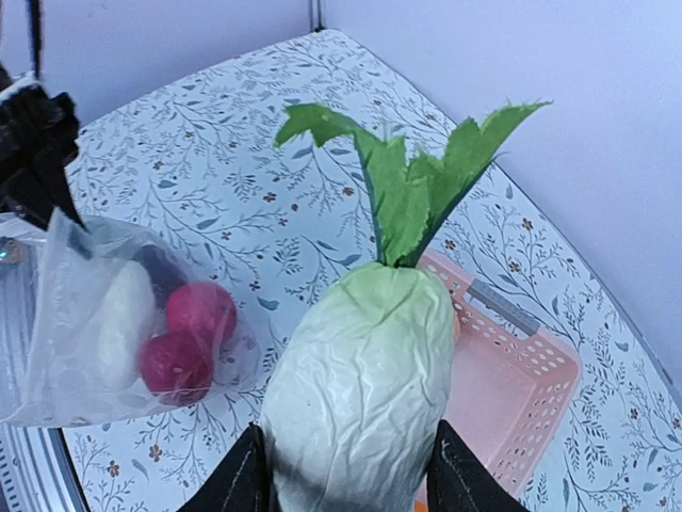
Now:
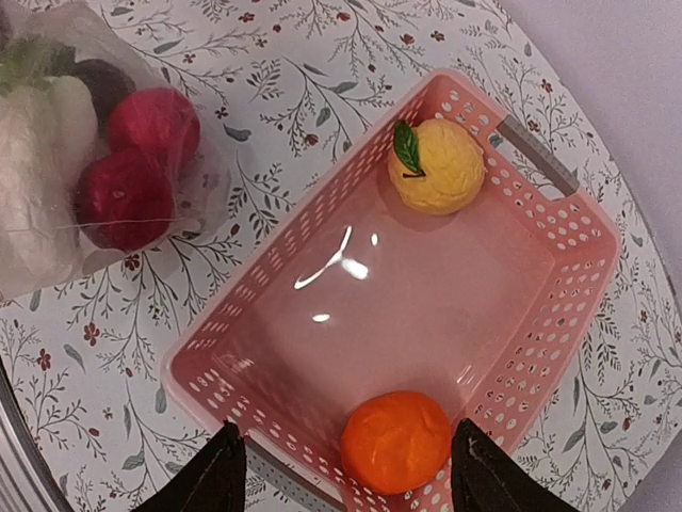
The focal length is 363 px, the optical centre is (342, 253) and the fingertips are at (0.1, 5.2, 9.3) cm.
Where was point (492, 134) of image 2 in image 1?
[465, 295]
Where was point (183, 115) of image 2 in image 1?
[224, 307]
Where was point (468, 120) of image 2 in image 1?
[445, 284]
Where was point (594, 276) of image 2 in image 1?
[559, 397]
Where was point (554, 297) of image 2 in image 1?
[532, 415]
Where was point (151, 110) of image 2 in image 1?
[200, 305]
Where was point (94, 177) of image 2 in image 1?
[157, 352]
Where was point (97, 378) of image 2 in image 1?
[159, 486]
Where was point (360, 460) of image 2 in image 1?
out of view
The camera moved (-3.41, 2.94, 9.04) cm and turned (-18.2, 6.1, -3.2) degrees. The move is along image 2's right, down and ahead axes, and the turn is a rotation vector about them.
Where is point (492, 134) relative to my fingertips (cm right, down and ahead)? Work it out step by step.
In image 1: (465, 295)
Lens distortion: too large to triangulate
Depth ≈ 26.1 cm
Right of the camera ≈ 11.9 cm
Down from the camera ≈ -9.4 cm
Offset = (right, down, depth) - fingertips = (11.9, -9.4, 26.1) - (0.1, 5.2, 9.3) = (11.8, -14.6, 16.8) cm
Would closing now pinch that exact spot? no
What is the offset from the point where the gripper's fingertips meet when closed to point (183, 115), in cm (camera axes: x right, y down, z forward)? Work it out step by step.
In image 1: (224, 307)
Lens distortion: too large to triangulate
Depth ≈ 23.9 cm
Right of the camera ≈ -11.8 cm
Down from the camera ≈ -10.2 cm
Offset = (right, down, depth) - fingertips = (-11.8, -10.2, 23.9) - (0.1, 5.2, 9.3) = (-11.9, -15.4, 14.6) cm
Would closing now pinch that exact spot? no
